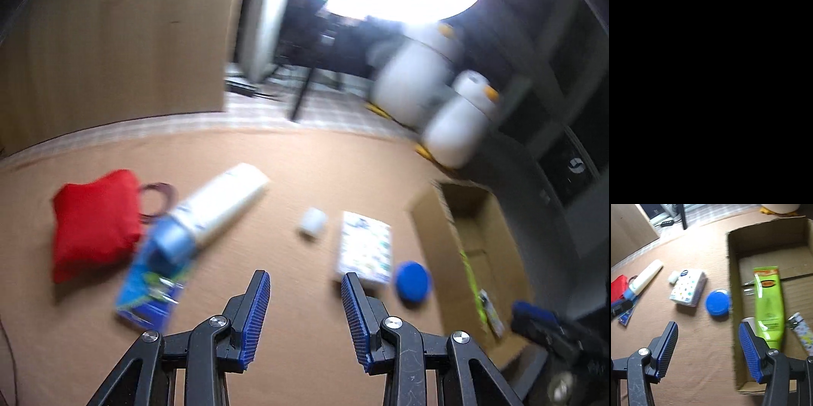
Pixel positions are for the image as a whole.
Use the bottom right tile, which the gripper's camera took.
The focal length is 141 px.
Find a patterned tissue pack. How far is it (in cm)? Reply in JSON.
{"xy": [688, 287], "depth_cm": 27.1}
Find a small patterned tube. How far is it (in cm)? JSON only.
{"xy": [808, 339], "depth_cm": 15.3}
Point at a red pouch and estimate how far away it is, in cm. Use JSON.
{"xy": [614, 288], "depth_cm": 38.6}
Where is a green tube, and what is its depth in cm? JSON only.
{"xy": [770, 308], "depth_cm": 19.6}
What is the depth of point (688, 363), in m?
0.231
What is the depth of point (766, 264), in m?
0.249
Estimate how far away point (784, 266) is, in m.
0.232
